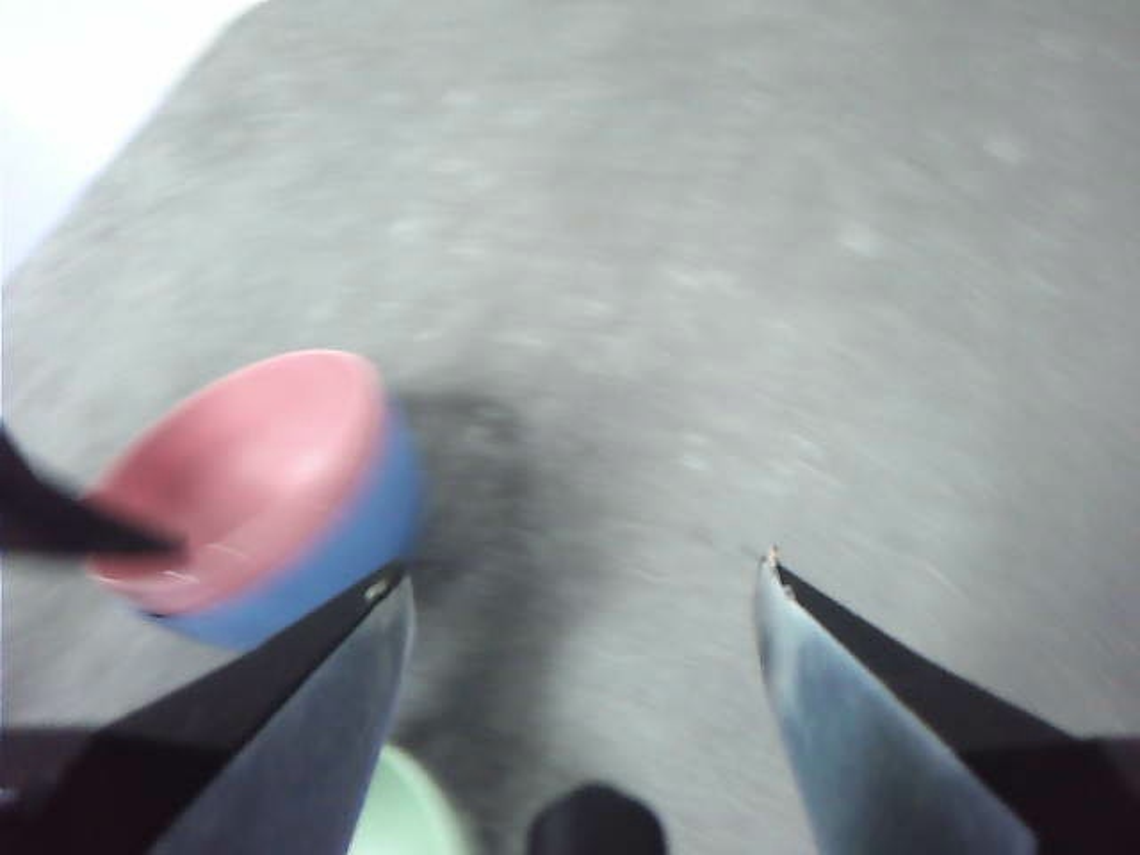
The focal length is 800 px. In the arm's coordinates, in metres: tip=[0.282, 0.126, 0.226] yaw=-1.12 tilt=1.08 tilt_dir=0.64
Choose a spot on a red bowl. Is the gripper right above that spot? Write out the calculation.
Red bowl: at (239, 464)
Spot straight below the gripper: (762, 850)
Offset right in the picture ≈ -0.233 m
Offset up in the picture ≈ 0.176 m
Picture right, in the arm's axes = (cos(yaw), sin(yaw)) = (cos(-1.12), sin(-1.12)) = (0.436, -0.900)
Picture up, in the arm's axes = (-sin(yaw), cos(yaw)) = (0.900, 0.436)
Move = offset right × picture right + offset up × picture up = -0.233 × (0.436, -0.900) + 0.176 × (0.900, 0.436) = (0.057, 0.286) m
New position = tip + move = (0.282, 0.126) + (0.057, 0.286) = (0.339, 0.412) m
Length of the move = √(0.057² + 0.286²) = 0.292 m
Lined up (within 0.02 m)? 0.292 ≥ 0.02, so no
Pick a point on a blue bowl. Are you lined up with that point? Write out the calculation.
Blue bowl: at (339, 554)
Spot straight below the gripper: (762, 850)
Offset right in the picture ≈ -0.144 m
Offset up in the picture ≈ 0.097 m
Picture right, in the arm's axes = (cos(yaw), sin(yaw)) = (cos(-1.12), sin(-1.12)) = (0.436, -0.900)
Picture up, in the arm's axes = (-sin(yaw), cos(yaw)) = (0.900, 0.436)
Move = offset right × picture right + offset up × picture up = -0.144 × (0.436, -0.900) + 0.097 × (0.900, 0.436) = (0.025, 0.172) m
New position = tip + move = (0.282, 0.126) + (0.025, 0.172) = (0.307, 0.298) m
Length of the move = √(0.025² + 0.172²) = 0.174 m
Lined up (within 0.02 m)? 0.174 ≥ 0.02, so no
